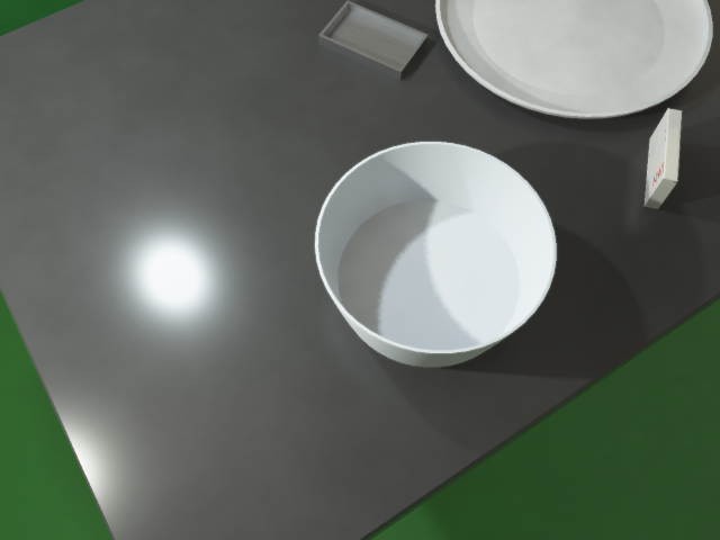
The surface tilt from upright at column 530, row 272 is 11 degrees.
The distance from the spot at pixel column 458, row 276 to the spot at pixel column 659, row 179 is 165 mm.
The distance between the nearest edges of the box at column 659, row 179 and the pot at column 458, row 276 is 105 mm.
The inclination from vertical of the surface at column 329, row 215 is 11 degrees.
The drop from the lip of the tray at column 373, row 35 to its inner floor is 8 mm.
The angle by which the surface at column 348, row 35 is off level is 0 degrees.
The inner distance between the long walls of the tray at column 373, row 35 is 44 mm.
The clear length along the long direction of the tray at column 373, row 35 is 78 mm.
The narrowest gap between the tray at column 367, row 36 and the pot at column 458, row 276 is 120 mm.
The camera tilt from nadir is 26 degrees.
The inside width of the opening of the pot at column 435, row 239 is 154 mm.
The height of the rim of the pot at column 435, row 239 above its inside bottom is 57 mm.
